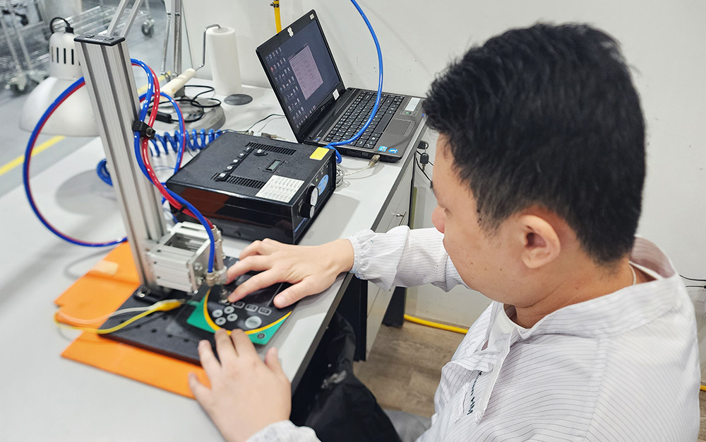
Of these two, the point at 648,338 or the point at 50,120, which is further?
the point at 50,120

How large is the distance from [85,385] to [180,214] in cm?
40

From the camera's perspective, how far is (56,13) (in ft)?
4.15

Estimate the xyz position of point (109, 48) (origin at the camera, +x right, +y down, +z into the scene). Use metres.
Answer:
(-0.32, -0.23, 0.63)

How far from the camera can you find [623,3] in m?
1.32

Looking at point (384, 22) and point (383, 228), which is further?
point (384, 22)

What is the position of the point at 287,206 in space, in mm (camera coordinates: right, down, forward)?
(-124, -27, 905)

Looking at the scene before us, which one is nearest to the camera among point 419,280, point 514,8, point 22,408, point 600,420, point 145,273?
point 600,420

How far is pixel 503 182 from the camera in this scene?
543mm

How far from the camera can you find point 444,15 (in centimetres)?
146

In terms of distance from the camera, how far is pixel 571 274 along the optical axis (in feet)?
1.96

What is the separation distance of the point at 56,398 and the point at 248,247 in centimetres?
37

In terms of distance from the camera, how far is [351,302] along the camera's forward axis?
4.28 feet

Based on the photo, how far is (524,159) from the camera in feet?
1.69

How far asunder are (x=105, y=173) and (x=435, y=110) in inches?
37.1

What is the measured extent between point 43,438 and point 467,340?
707 millimetres

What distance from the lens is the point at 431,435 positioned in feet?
2.66

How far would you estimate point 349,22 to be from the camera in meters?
1.54

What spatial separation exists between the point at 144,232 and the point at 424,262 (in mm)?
553

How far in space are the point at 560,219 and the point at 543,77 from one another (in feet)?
0.52

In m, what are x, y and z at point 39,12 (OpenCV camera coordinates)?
(-0.79, -0.53, 1.20)

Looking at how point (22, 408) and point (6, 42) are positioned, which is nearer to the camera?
point (22, 408)

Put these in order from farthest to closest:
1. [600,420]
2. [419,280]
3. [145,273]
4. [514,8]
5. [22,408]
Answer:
[514,8] → [419,280] → [145,273] → [22,408] → [600,420]
